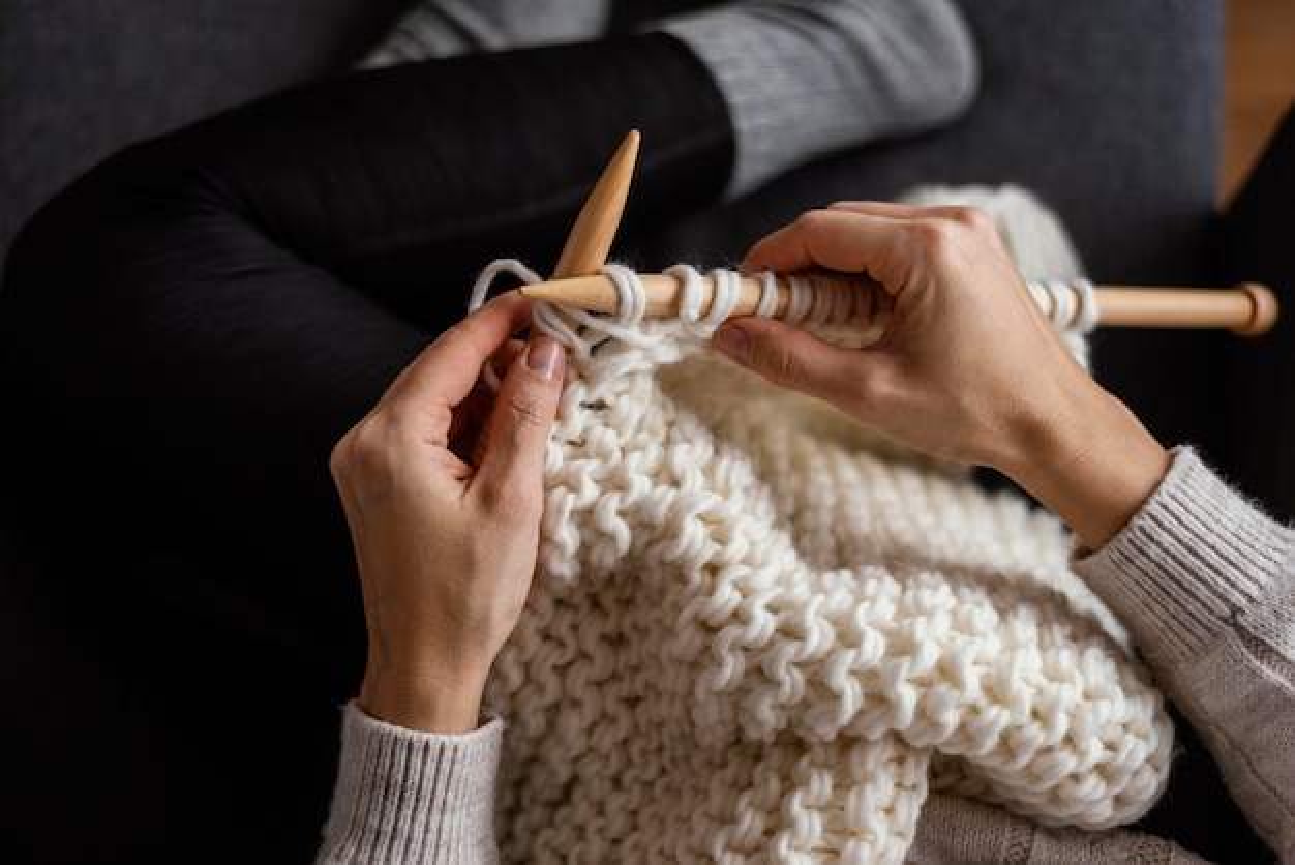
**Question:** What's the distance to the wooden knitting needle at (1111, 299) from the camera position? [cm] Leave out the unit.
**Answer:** 67.3

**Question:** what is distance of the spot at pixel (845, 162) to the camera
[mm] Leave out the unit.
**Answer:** 876

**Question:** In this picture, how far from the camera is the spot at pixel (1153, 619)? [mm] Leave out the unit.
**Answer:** 617

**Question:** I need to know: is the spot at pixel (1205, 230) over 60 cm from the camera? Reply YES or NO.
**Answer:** YES

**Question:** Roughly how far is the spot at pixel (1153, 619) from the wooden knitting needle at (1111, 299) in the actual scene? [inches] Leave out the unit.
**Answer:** 5.1

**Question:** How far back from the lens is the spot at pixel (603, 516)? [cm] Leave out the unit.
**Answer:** 59.8

